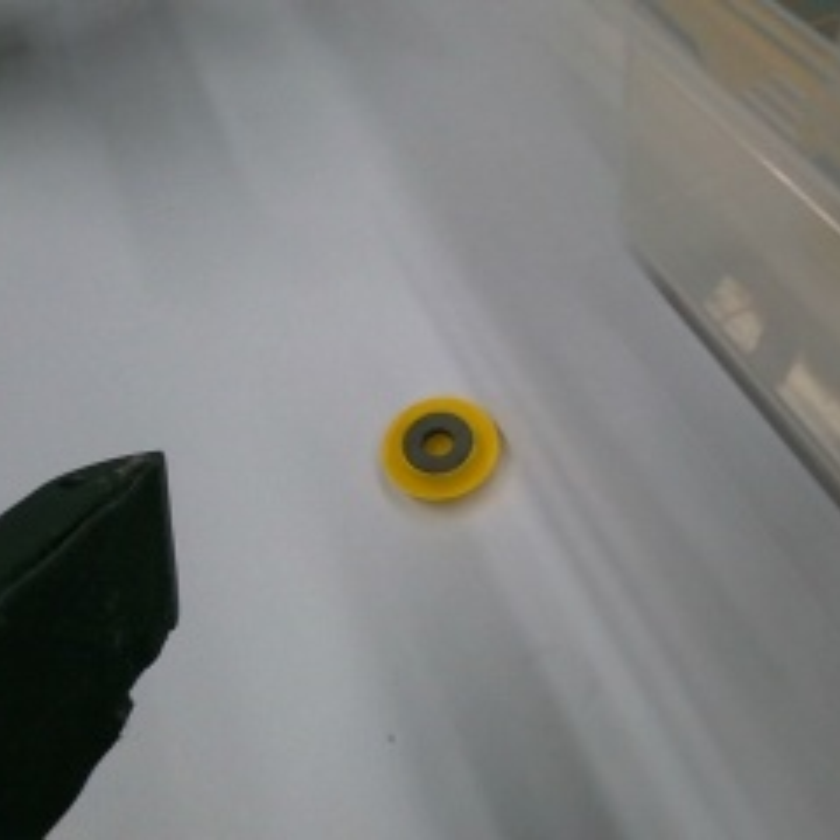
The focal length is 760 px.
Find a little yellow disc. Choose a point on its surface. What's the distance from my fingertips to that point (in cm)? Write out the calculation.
Where the fingertips would meet: pixel (527, 478), depth ≈ 11.2 cm
Little yellow disc: pixel (439, 446), depth ≈ 19.4 cm
Ahead = object depth - fingertip depth = 19.4 - 11.2 = 8.2 cm
Right of the fingertips ≈ -1.6 cm
Down from the fingertips ≈ -0.2 cm
Total distance = √(ahead² + right² + down²) = √(8.2² + (-1.6)² + (-0.2)²) = 8.4 cm
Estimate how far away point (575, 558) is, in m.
0.179
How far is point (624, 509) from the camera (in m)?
0.184
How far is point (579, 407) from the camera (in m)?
0.200
